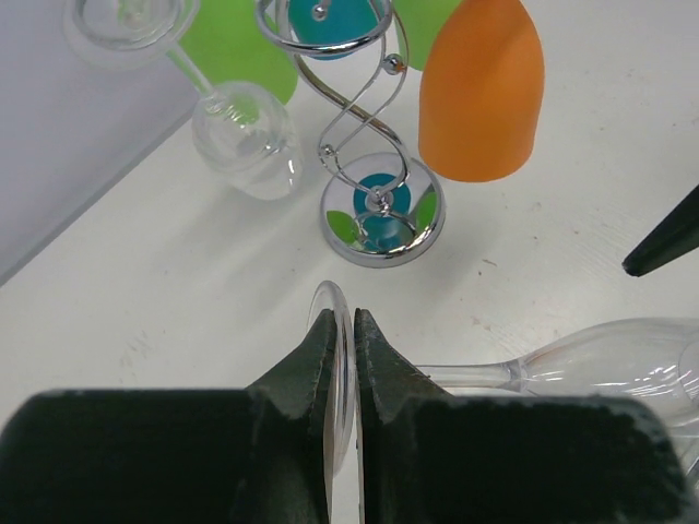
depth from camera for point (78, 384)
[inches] 20 inches.
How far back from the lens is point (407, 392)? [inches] 3 inches.
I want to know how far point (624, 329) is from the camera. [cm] 41 centimeters.
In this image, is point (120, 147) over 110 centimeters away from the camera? No.
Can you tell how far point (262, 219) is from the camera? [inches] 21 inches.
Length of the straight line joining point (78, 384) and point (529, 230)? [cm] 55 centimeters.
